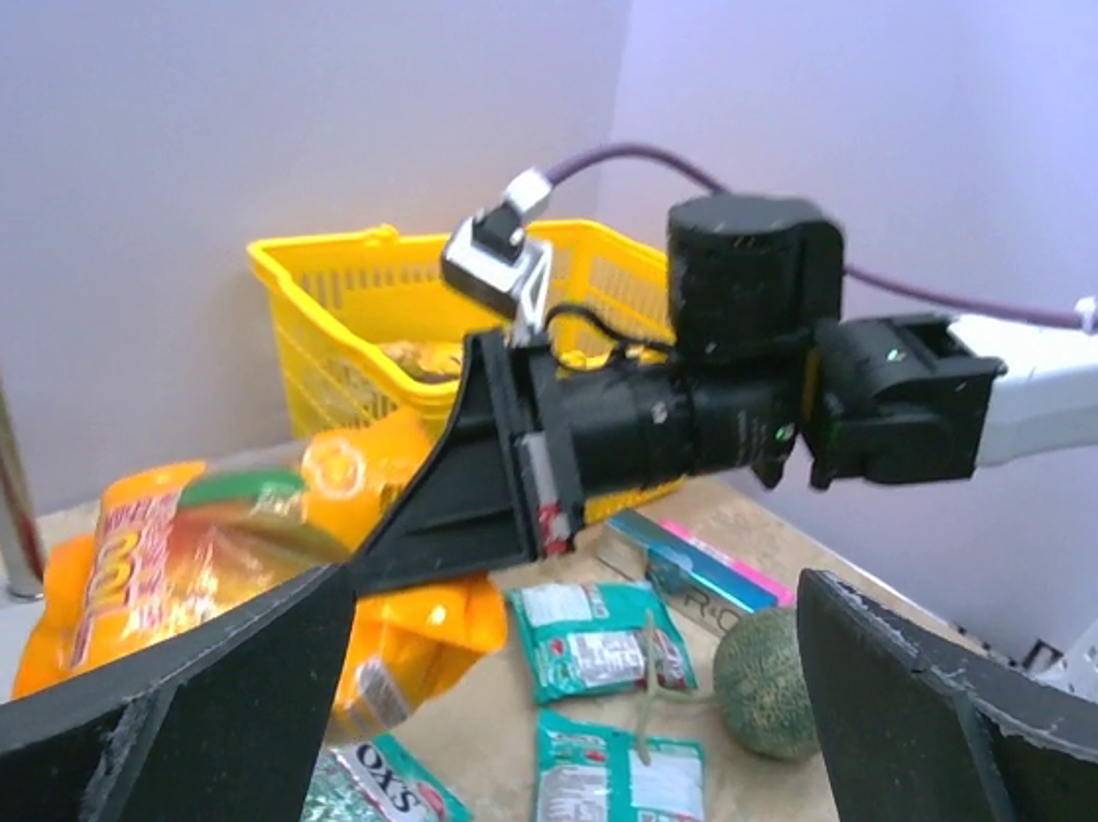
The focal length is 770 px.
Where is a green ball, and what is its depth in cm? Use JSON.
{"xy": [756, 679], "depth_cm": 58.6}
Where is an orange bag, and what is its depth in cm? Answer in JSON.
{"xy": [193, 539], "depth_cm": 29.5}
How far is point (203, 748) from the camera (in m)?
0.093
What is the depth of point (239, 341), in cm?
76.5
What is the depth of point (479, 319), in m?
0.930
